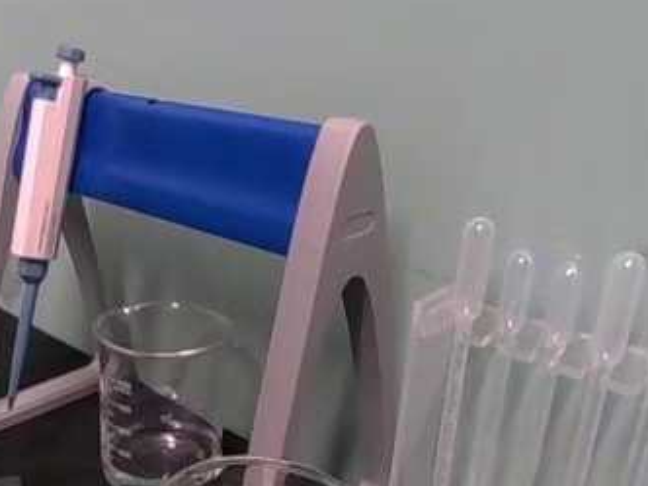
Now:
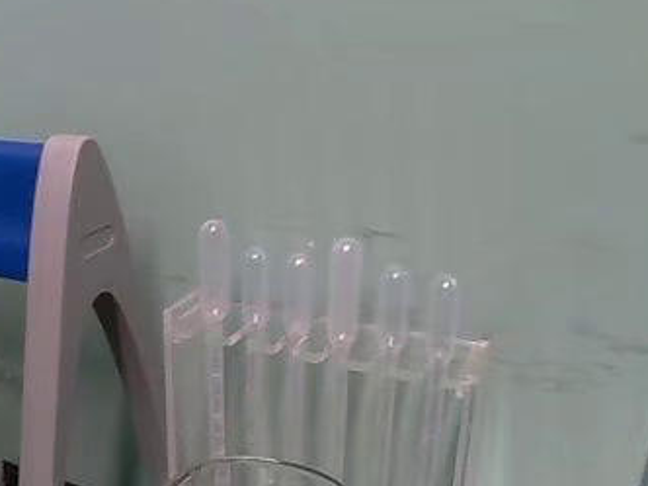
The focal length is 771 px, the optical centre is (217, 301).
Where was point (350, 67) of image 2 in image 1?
out of view
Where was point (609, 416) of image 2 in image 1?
out of view
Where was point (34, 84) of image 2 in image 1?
[309, 66]
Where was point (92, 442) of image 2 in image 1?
[311, 420]
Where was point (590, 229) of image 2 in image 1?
out of view
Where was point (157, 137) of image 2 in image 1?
[427, 128]
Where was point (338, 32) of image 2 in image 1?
out of view
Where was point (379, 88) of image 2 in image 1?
out of view
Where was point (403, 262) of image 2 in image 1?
out of view
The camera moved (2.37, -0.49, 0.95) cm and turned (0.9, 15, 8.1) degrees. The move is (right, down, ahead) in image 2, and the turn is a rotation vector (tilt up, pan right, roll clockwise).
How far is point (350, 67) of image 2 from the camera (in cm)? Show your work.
Match in image 1: out of view, so can't triangulate
Depth by eye: about 38.2 cm
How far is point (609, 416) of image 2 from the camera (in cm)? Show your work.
Match in image 1: out of view, so can't triangulate
Depth by eye: about 37.6 cm
